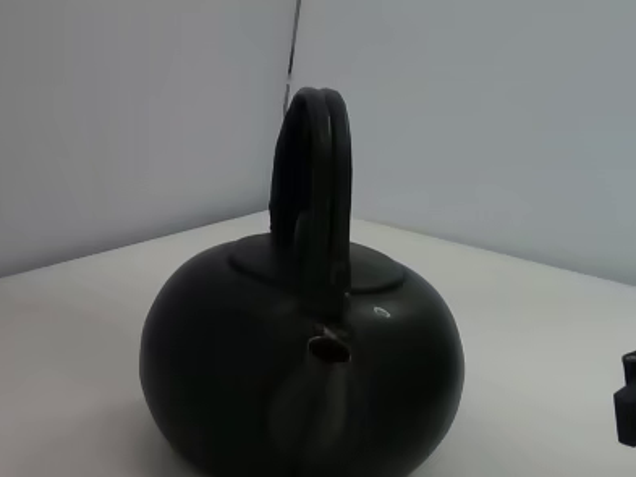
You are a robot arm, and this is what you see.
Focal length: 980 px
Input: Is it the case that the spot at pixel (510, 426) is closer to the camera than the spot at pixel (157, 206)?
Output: yes
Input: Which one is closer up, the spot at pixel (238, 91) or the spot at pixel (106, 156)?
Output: the spot at pixel (106, 156)
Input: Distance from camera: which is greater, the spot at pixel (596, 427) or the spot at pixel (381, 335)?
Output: the spot at pixel (596, 427)
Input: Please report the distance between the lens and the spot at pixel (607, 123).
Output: about 77.4 cm
